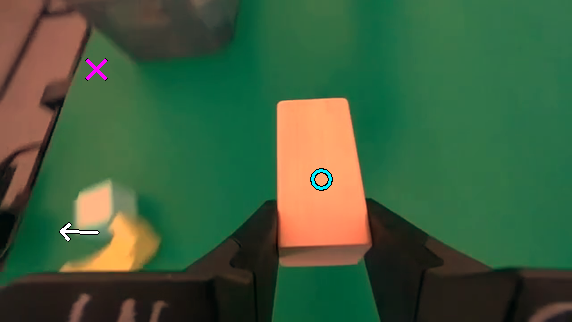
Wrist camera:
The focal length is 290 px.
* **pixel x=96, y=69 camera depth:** 323mm.
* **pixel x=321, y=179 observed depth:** 97mm.
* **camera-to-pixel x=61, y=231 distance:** 254mm.
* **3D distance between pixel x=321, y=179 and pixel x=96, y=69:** 338mm.
